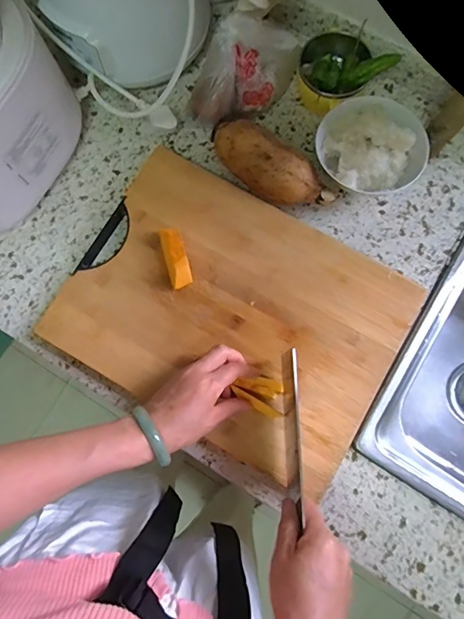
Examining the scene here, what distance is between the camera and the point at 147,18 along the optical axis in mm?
483

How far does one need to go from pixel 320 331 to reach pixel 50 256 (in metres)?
0.367

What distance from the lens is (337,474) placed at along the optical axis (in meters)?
0.502

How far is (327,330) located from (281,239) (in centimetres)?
12.8

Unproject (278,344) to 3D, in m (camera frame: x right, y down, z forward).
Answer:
(0.057, 0.043, 0.510)

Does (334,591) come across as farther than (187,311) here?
No

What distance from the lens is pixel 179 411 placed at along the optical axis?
42.2cm

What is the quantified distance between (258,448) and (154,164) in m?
0.388

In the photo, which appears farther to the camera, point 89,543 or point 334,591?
point 89,543

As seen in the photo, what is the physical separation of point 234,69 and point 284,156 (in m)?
0.131

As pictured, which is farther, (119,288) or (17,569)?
(119,288)

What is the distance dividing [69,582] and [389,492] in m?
0.357

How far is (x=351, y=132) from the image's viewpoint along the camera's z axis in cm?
52.6

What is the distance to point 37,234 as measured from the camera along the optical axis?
1.856 ft

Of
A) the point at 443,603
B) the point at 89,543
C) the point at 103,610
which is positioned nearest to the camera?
the point at 103,610

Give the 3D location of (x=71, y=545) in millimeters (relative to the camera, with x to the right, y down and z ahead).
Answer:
(-153, 225, 399)

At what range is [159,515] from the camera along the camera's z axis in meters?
0.475

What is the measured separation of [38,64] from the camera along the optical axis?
1.481 feet

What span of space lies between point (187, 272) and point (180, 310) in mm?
48

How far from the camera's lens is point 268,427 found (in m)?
0.489

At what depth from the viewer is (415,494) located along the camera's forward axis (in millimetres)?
499

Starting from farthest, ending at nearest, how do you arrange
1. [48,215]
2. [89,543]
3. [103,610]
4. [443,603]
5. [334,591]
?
[48,215], [443,603], [89,543], [334,591], [103,610]

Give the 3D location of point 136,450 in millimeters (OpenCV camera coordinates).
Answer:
(-91, 135, 402)
